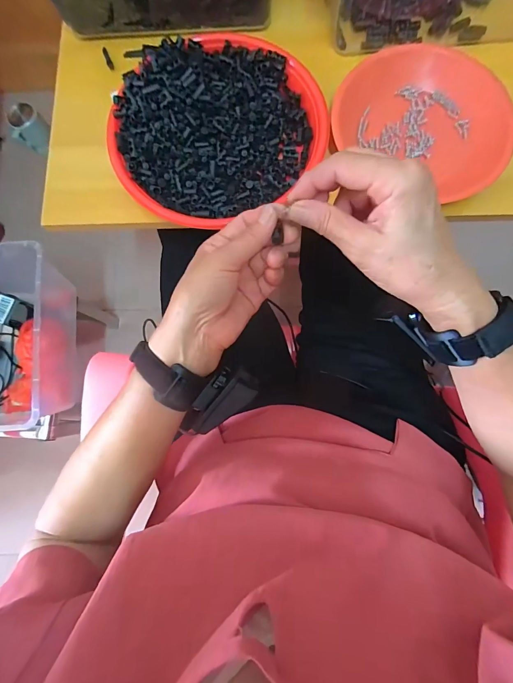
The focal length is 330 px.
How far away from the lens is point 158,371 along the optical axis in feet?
0.833

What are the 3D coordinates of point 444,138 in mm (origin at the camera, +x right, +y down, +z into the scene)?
(221, -238, 389)

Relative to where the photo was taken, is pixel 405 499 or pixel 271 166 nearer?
pixel 405 499

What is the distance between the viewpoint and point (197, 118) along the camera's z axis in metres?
0.371

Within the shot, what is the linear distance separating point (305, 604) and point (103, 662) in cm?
10.7

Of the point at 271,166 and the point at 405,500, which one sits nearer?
the point at 405,500

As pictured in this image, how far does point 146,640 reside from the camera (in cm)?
17.9

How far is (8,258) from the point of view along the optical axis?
67.6 centimetres

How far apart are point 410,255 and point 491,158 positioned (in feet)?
0.886

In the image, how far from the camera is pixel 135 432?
0.263 m

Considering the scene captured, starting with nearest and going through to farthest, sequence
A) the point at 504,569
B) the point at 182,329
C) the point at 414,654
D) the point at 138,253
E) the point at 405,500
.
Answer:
1. the point at 414,654
2. the point at 182,329
3. the point at 405,500
4. the point at 504,569
5. the point at 138,253

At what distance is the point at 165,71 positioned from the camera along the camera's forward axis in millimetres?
374

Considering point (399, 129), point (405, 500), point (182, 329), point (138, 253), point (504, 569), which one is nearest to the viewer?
point (182, 329)

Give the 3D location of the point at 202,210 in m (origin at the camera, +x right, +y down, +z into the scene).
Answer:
(-0.059, -0.141, 0.356)

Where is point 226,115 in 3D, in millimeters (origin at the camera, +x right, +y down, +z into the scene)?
(-34, -258, 376)

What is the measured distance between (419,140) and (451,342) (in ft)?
0.916

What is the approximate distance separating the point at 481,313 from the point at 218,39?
0.432 metres

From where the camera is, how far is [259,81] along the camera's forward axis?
385 mm

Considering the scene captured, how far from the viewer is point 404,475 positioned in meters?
0.293

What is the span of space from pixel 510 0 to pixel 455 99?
163 millimetres

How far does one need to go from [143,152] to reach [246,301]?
0.688 ft

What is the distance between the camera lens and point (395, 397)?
1.250 ft
